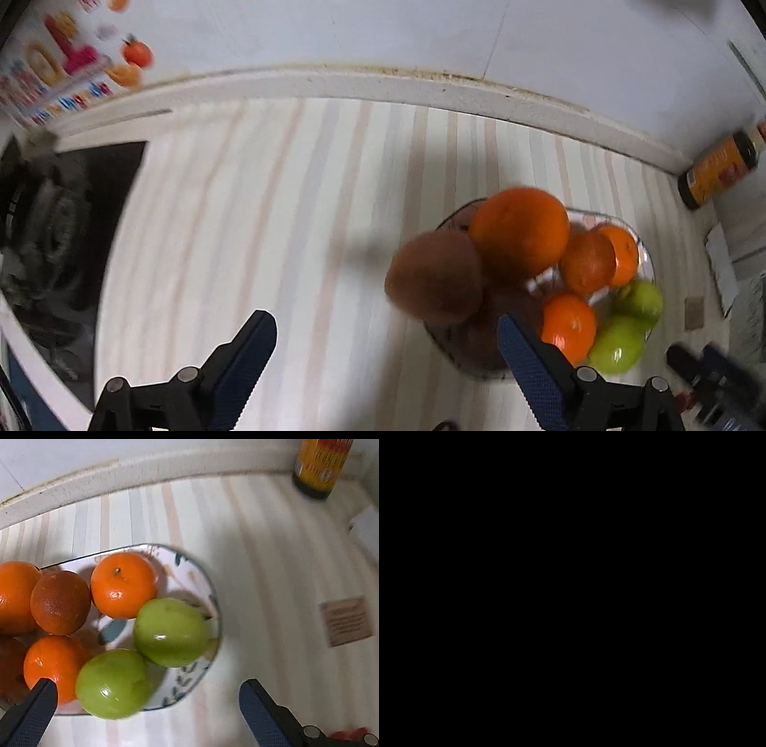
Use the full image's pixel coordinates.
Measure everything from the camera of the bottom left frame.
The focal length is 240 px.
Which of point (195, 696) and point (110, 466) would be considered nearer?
point (195, 696)

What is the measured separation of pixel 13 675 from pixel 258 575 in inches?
10.23

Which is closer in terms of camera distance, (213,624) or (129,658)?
(129,658)

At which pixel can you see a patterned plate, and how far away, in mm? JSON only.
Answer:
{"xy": [182, 571], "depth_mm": 228}

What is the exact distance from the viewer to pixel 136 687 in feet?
0.50

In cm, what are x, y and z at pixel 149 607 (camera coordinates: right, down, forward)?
(-3.0, 1.1, 17.7)

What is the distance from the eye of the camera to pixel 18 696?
165 millimetres

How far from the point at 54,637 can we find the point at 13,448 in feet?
0.79

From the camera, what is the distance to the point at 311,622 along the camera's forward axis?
0.23 metres

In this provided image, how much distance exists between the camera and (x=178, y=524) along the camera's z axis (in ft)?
0.91

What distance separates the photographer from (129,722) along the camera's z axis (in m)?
0.20

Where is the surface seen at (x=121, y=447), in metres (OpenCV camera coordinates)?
(-0.076, -0.186, 0.255)

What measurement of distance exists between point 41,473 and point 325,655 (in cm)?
40.5

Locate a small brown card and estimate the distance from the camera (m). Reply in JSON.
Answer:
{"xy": [348, 621], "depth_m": 0.229}

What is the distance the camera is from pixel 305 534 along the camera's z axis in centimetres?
27.1

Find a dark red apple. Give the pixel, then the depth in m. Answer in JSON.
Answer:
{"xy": [2, 666], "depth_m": 0.155}

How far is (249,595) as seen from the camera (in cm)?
24.2

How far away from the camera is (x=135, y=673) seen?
154 millimetres

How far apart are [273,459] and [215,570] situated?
7.86 inches

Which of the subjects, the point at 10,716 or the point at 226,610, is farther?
the point at 226,610
